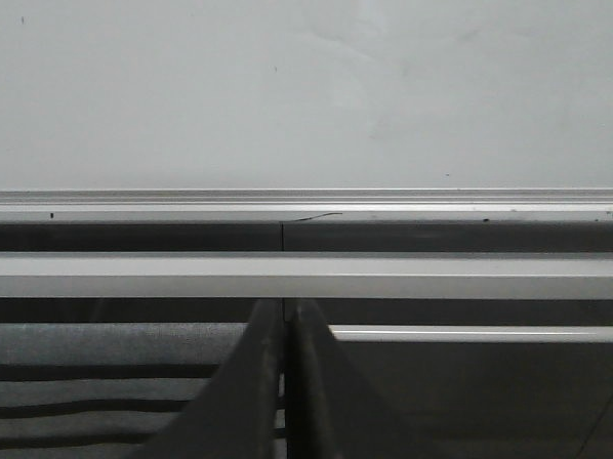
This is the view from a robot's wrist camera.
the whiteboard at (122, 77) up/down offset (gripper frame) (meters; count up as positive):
0.040
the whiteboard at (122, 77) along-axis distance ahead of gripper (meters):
0.135
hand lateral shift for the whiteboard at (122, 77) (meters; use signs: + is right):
-0.071
